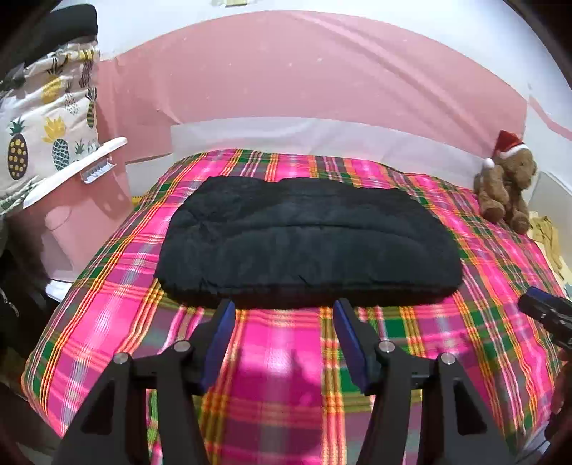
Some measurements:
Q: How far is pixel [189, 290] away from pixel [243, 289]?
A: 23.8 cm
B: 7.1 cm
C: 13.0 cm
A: B
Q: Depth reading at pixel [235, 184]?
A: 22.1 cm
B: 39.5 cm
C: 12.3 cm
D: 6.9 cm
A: B
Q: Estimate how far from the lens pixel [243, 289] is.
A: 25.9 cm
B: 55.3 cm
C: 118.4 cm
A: A
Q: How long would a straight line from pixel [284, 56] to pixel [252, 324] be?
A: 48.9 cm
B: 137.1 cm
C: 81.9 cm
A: C
